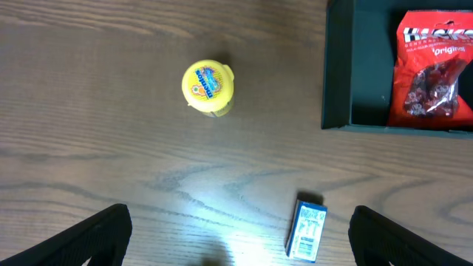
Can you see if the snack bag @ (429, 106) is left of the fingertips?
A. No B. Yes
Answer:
A.
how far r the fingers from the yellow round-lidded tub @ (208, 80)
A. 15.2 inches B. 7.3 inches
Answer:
B.
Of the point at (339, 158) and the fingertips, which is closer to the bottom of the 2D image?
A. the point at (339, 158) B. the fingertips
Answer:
B.
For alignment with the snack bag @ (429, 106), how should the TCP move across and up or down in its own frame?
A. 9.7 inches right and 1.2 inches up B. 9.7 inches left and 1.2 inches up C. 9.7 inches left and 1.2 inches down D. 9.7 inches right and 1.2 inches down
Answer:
D.
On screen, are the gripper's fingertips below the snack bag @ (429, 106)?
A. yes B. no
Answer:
A.
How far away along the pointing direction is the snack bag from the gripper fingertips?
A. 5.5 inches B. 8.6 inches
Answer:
B.
